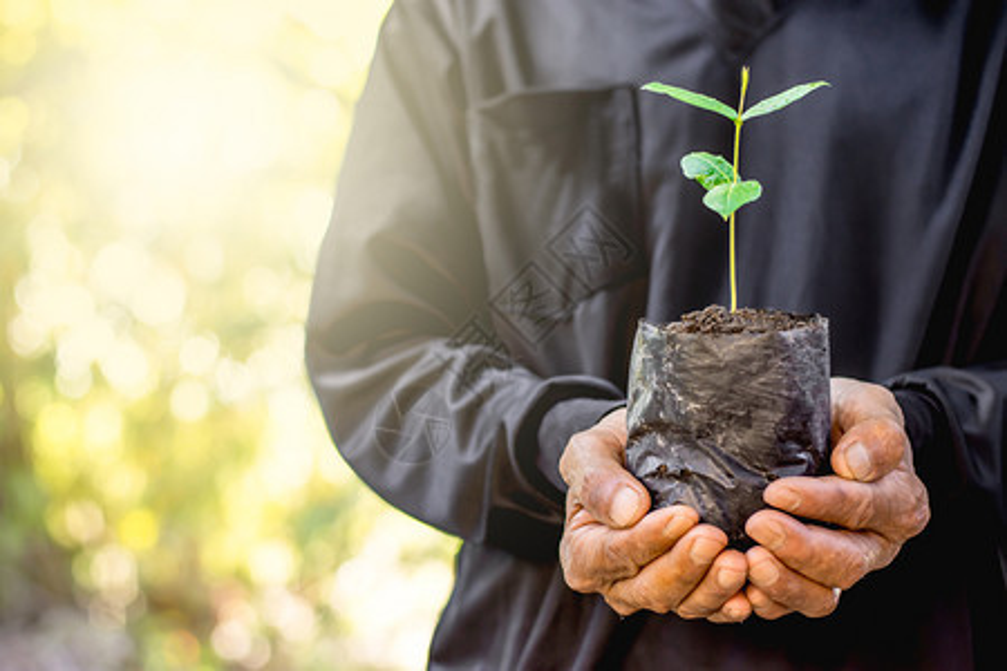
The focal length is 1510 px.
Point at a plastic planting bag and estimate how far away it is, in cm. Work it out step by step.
Position in the image: (728, 410)
Opposite edges: (661, 506), (793, 316)
Size in pixels = √((793 - 661)² + (506 - 316)²) = 231 px
True size ≈ 11.8 cm
Distance = focal length × true size / size in pixels = 1510 × 11.8 / 231 = 77.1 cm
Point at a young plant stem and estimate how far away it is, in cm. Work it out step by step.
Position in the image: (737, 182)
Opposite edges: (732, 312), (741, 68)
Size in pixels = √((741 - 732)² + (312 - 68)²) = 244 px
True size ≈ 13.4 cm
Distance = focal length × true size / size in pixels = 1510 × 13.4 / 244 = 82.9 cm
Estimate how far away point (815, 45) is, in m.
0.912
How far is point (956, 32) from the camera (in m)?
0.883
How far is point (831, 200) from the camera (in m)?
0.900
